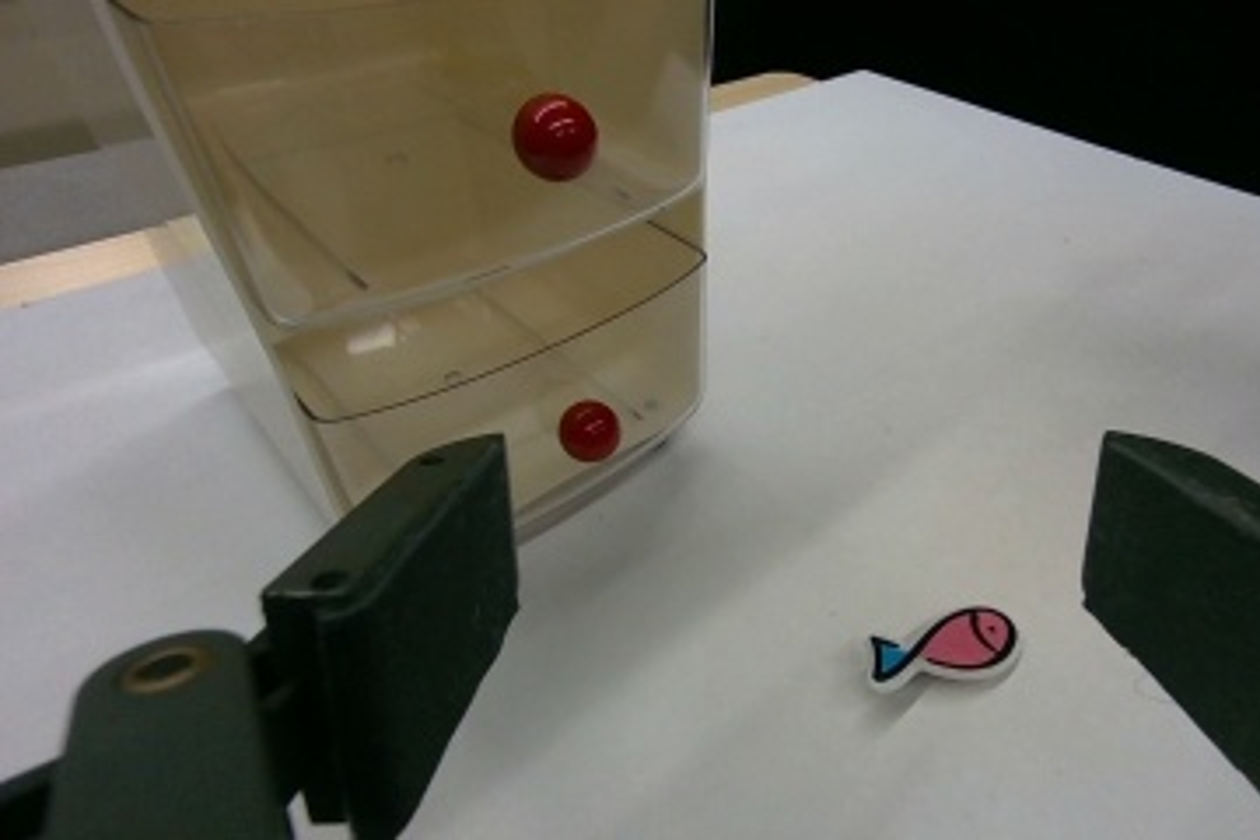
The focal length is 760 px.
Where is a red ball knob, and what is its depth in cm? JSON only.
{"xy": [554, 131], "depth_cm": 15.3}
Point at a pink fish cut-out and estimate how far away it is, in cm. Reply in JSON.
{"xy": [967, 649], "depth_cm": 21.8}
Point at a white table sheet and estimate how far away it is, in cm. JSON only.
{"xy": [995, 292], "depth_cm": 38.4}
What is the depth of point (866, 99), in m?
0.609
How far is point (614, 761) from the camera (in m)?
0.196
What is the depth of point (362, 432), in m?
0.178
